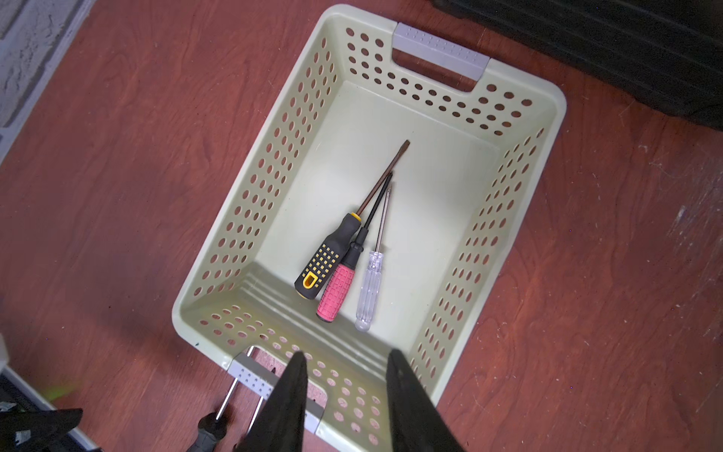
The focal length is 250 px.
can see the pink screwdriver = Yes.
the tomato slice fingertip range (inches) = Not in the image.
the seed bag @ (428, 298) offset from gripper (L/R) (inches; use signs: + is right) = Not in view.
